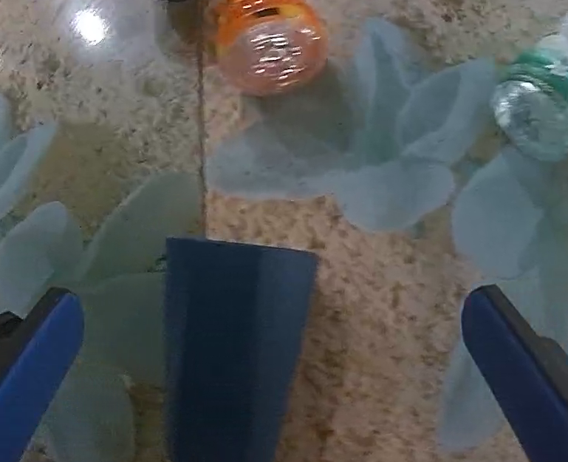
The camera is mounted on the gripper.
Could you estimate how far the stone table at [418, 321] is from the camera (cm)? 25.1
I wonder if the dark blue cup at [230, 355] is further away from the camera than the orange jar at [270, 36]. no
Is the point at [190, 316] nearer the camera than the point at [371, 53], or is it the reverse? point at [190, 316]
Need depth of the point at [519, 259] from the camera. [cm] 25.0
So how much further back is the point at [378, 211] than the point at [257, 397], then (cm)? 6.8
